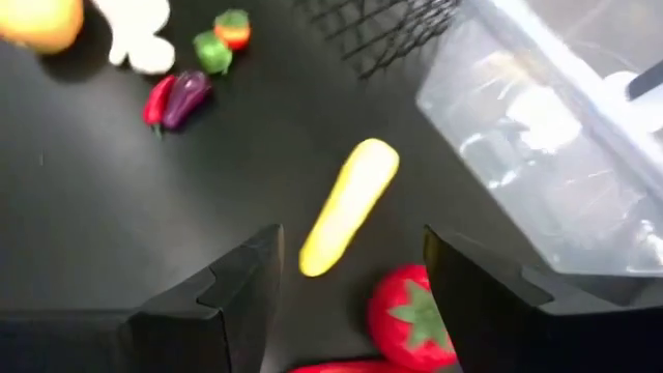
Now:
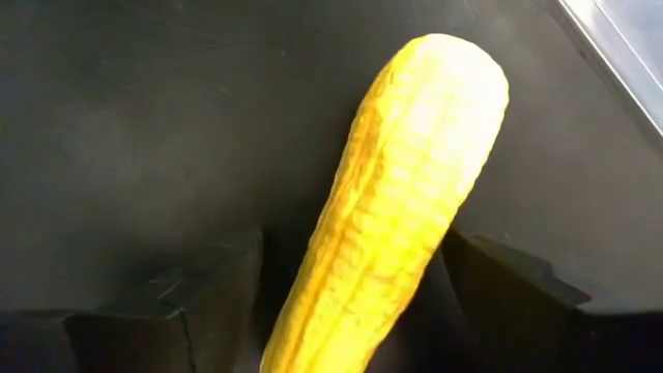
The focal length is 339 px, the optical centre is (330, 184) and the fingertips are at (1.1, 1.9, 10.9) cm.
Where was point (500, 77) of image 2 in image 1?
[394, 155]
